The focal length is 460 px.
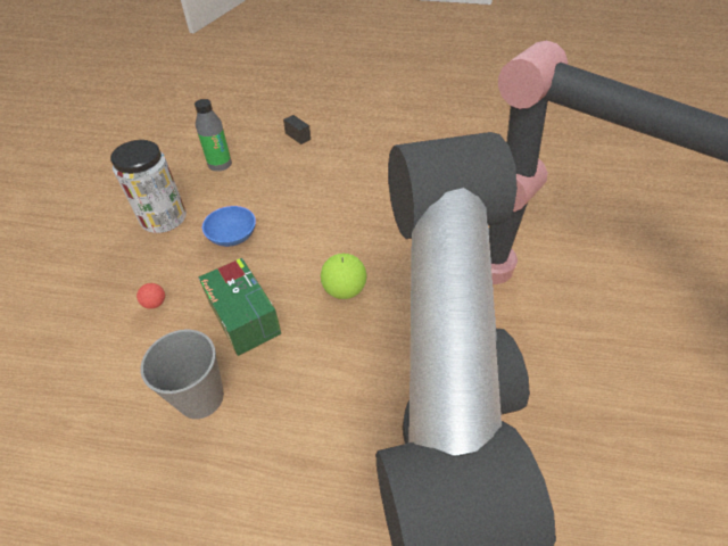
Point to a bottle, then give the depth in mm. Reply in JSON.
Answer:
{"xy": [212, 137], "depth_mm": 879}

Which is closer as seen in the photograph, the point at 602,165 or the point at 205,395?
the point at 205,395

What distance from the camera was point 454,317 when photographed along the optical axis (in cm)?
34.2

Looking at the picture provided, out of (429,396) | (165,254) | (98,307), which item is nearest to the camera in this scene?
(429,396)

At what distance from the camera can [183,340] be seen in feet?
1.91

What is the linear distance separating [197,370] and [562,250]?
0.62 meters

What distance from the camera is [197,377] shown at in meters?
0.63

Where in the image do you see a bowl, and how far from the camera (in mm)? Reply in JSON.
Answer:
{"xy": [229, 225], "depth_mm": 831}

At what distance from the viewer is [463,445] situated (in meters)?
0.30

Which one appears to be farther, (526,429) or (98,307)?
(98,307)

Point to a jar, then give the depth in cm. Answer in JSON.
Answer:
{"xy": [148, 185], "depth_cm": 74.3}

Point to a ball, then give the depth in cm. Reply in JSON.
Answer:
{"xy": [150, 296], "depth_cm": 69.0}

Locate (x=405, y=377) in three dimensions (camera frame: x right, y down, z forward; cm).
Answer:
(5.8, 14.4, 64.3)

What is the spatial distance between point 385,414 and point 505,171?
35.7cm

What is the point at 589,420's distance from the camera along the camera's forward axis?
0.60 m

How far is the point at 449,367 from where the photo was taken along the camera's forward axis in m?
0.33

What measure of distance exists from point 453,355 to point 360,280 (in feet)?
1.22

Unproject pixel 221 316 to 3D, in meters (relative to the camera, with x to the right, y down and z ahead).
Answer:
(-0.194, 0.060, 0.630)

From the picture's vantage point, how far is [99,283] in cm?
75.0

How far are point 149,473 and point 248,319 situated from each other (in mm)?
218

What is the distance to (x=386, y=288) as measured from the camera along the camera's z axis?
0.74 m
